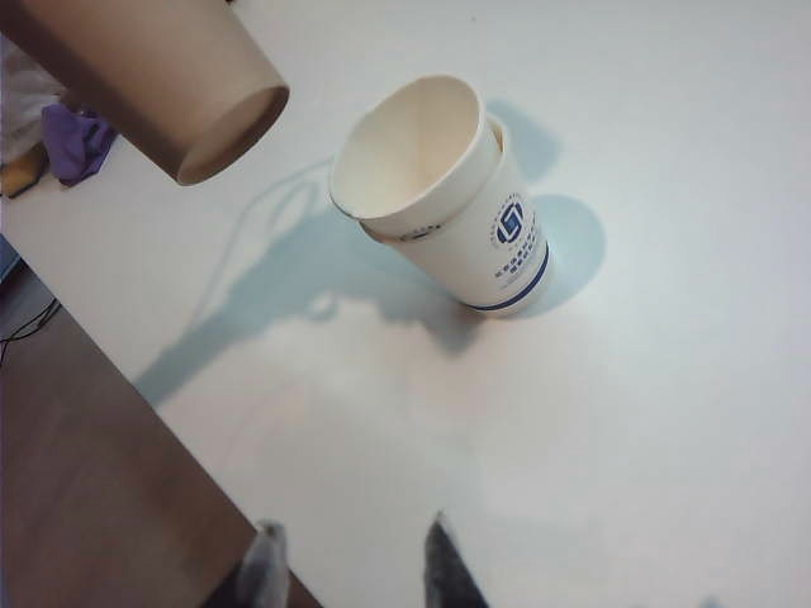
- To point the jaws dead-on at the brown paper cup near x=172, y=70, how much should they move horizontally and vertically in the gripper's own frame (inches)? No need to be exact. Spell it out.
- Left three inches and up two inches.
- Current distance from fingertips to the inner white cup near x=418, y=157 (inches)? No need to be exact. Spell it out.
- Eight inches.
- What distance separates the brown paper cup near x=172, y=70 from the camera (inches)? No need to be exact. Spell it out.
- Seven inches.
